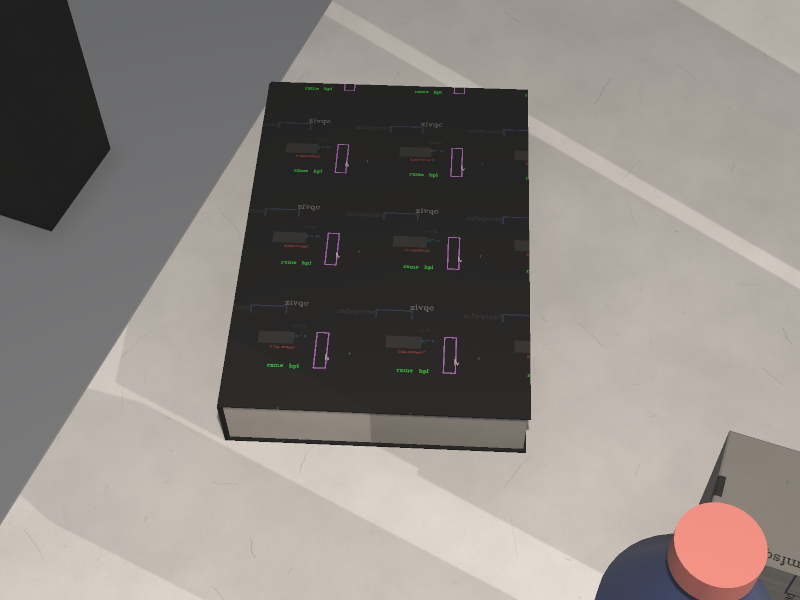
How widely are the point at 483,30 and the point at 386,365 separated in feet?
0.997

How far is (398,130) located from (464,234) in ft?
0.291

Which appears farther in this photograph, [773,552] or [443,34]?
[443,34]

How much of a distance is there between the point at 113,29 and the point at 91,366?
64.4cm

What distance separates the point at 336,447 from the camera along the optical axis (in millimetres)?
657

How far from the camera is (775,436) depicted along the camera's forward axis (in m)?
0.658

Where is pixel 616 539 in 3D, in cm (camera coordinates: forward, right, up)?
(62.5, 11.0, -12.1)

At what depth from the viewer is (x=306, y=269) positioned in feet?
2.238

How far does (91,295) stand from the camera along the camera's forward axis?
5.474 ft

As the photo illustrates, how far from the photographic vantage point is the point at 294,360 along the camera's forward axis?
0.647m

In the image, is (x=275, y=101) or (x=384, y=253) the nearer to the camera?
(x=384, y=253)

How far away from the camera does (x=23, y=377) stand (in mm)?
1593

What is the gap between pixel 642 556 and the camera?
44.2 cm

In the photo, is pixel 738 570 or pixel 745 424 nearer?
pixel 738 570

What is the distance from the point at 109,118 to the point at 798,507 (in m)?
1.495

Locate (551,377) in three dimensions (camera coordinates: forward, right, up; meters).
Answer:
(0.681, 0.084, -0.043)

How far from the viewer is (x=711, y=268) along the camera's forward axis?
72.4 cm
